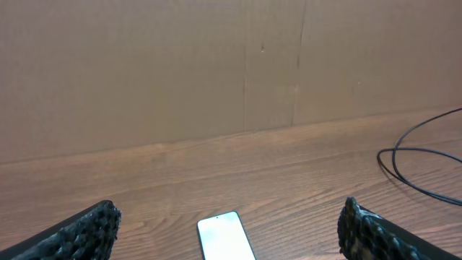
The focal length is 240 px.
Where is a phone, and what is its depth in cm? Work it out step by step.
Pixel: (225, 244)
Edges: (201, 246), (245, 235)
Apparent size = √((245 − 201)² + (246 − 235)²) = 45 px
Real size ≈ 7.4 cm
Distance = focal length × real size / apparent size = 240 × 7.4 / 45 = 39.5 cm
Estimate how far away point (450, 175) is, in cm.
50.4
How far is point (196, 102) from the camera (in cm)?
61.3
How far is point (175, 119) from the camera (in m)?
0.623
